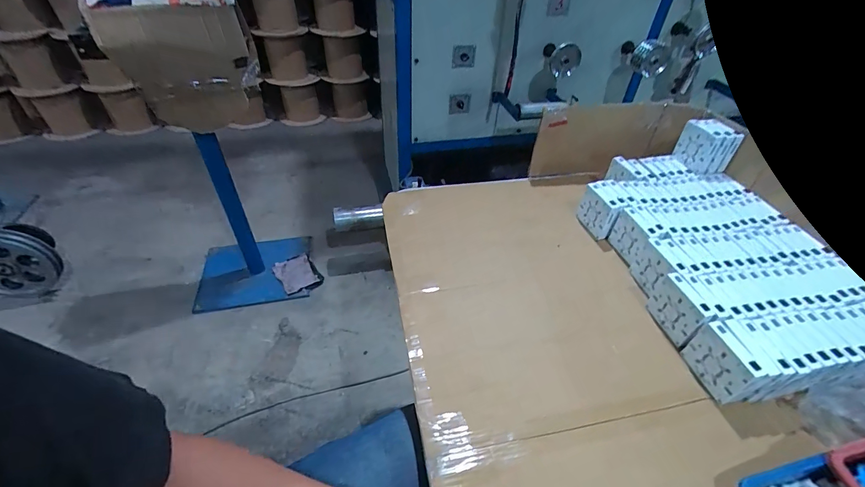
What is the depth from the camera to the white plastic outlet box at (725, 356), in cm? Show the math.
Edges: (702, 327), (758, 388)
Real span across the view ≈ 12.0 cm
Span in pixels = √((758 − 702)² + (388 − 327)²) = 83 px
Focal length ≈ 380 px
Distance = focal length × real span ÷ span in pixels = 380 × 12.0 ÷ 83 = 54.9 cm
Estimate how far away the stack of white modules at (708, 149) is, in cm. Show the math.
Edges: (720, 121), (692, 172)
Real span across the view ≈ 12.9 cm
Span in pixels = √((720 − 692)² + (172 − 121)²) = 58 px
Distance = focal length × real span ÷ span in pixels = 380 × 12.9 ÷ 58 = 84.5 cm
